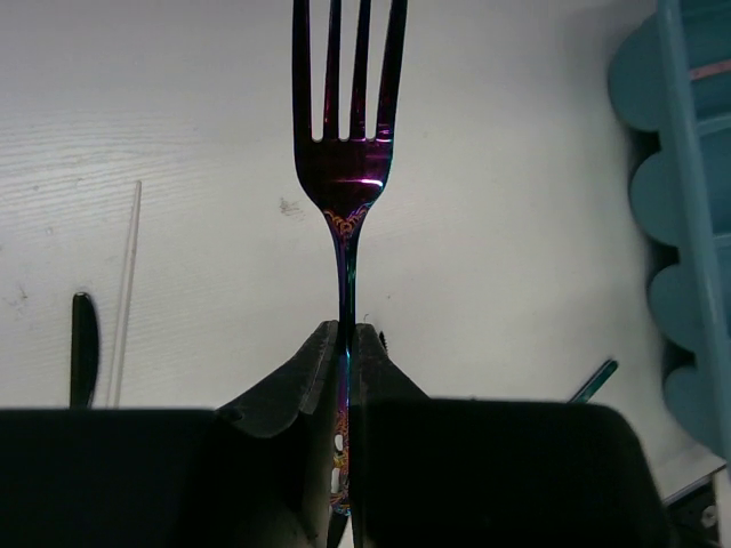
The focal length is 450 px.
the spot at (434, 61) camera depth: 15.5 inches
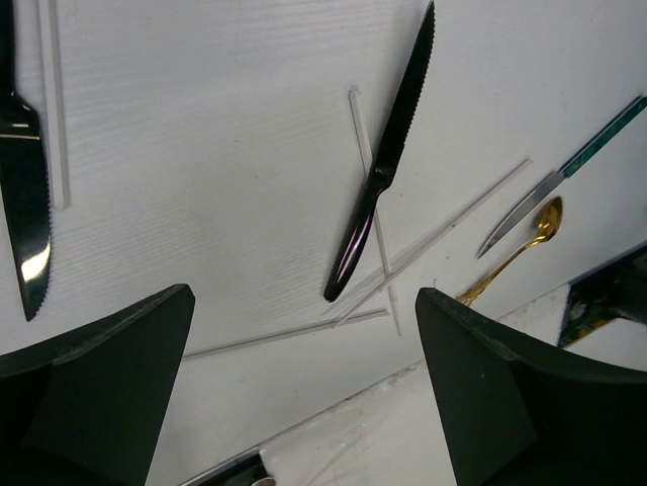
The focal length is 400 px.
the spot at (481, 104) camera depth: 12.0 inches
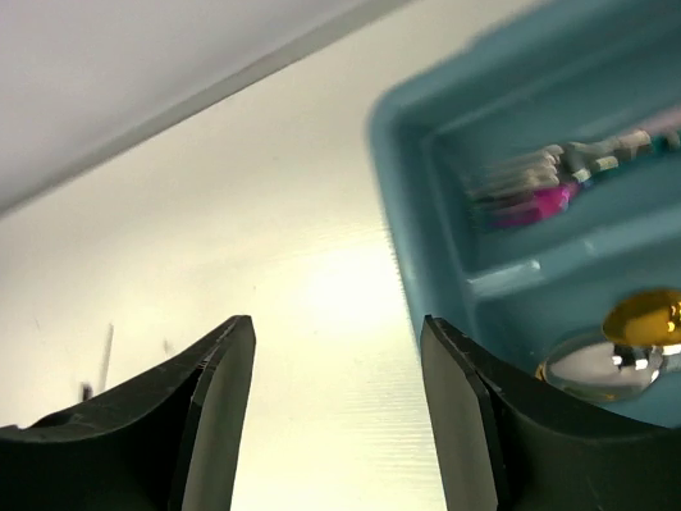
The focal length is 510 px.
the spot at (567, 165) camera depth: 13.4 inches
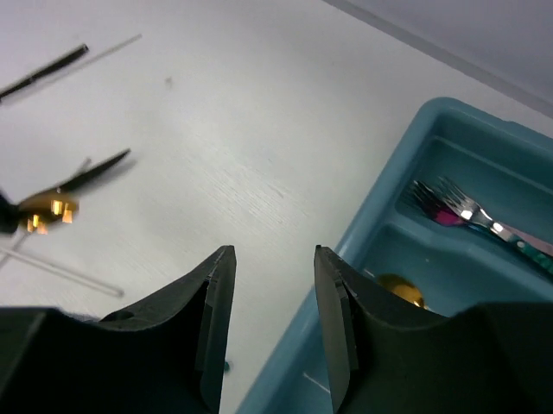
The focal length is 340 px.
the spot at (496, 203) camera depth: 15.2 inches
